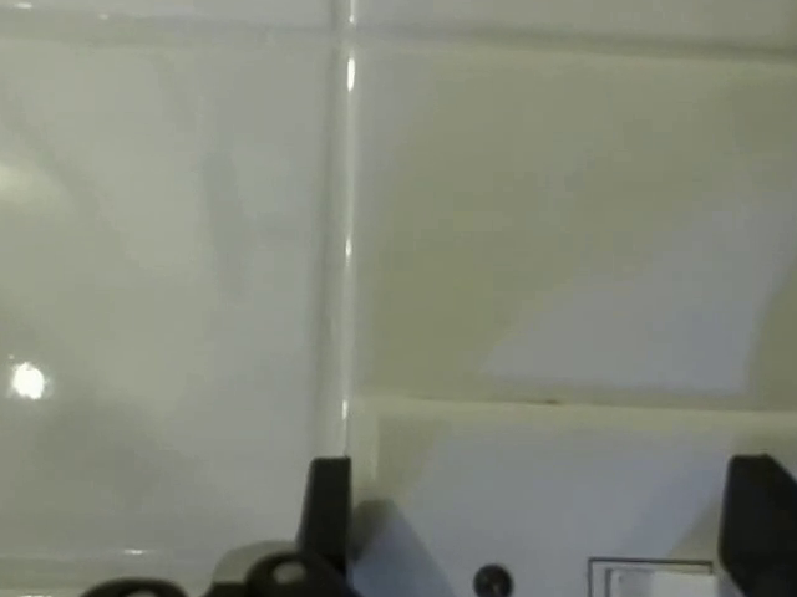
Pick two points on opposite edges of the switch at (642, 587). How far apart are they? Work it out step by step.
Actual size ≈ 2.4 cm
Edge pixels: (589, 587), (720, 587)
Apparent size = 720 - 589 = 131 px
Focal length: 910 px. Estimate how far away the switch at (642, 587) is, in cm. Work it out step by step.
Depth = focal length * actual size / apparent size = 910 * 2.4 / 131 = 16.7 cm
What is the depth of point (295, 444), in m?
0.18
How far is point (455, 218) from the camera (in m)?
0.19
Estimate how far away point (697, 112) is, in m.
0.19
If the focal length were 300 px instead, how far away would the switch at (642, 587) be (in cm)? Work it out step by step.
Depth = focal length * actual size / apparent size = 300 * 2.4 / 131 = 5.5 cm
